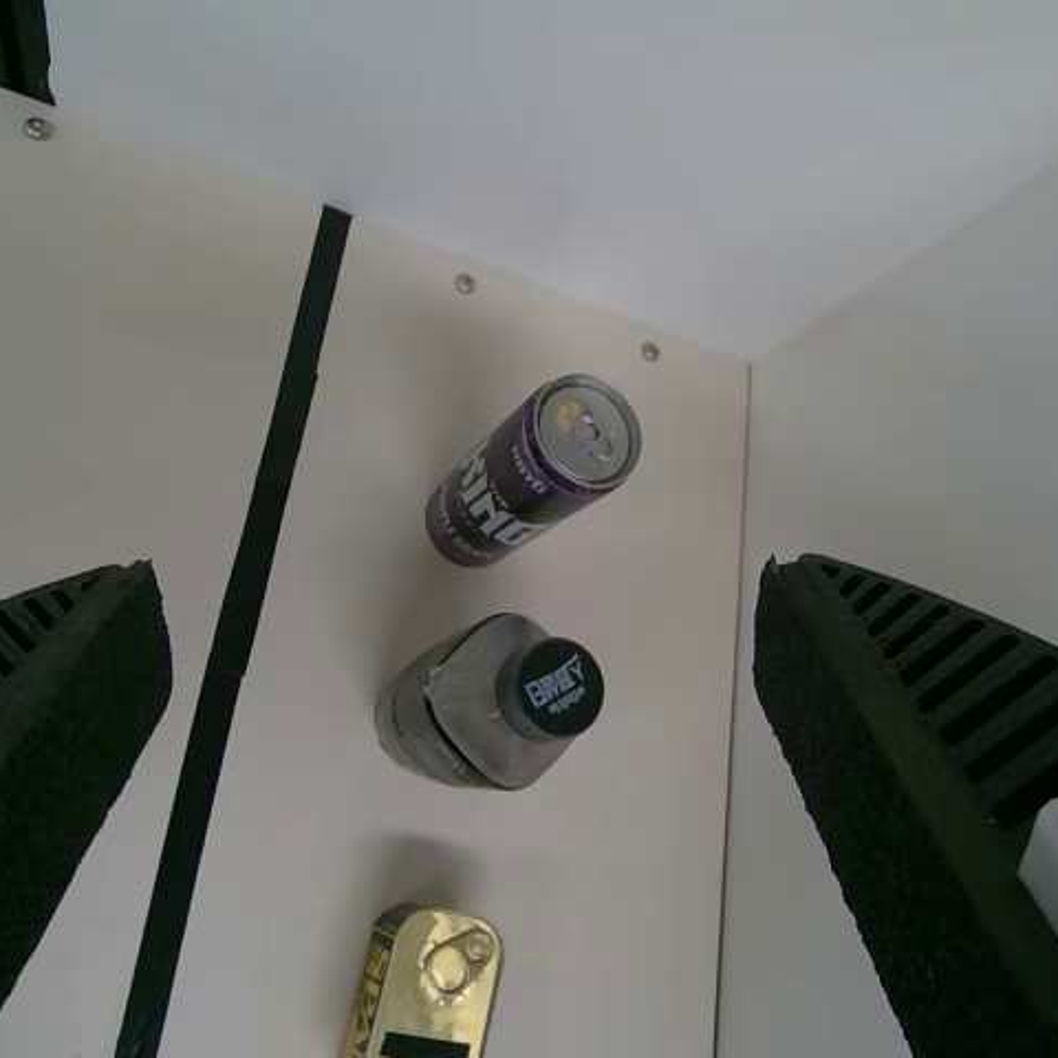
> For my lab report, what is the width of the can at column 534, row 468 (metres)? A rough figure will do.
Roughly 0.05 metres.
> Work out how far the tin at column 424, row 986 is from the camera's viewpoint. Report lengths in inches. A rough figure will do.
Its depth is about 16 inches.
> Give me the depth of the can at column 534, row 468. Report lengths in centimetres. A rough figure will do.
Roughly 38 centimetres.
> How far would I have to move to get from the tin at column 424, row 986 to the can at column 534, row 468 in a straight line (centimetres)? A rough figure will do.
About 24 centimetres, straight-line.
